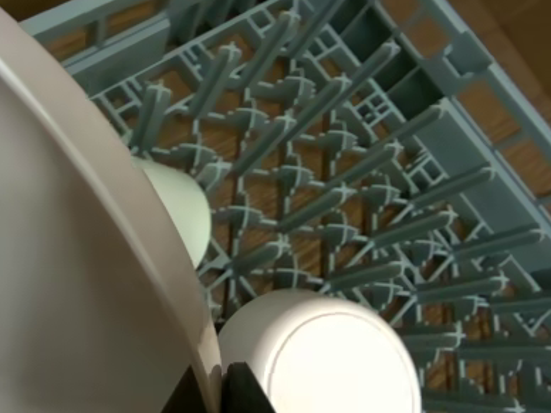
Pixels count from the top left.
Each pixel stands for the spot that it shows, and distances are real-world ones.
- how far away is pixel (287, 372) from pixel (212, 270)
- Approx. 10.1 centimeters
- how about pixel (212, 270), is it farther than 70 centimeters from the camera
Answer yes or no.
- No
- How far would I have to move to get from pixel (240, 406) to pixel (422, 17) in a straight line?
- Approx. 34.9 centimeters
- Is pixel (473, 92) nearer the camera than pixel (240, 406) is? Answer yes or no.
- No
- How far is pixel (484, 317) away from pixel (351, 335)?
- Approx. 19.8 centimeters
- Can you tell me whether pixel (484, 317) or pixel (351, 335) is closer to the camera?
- Pixel (351, 335)
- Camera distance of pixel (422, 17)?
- Approx. 35.6 centimeters
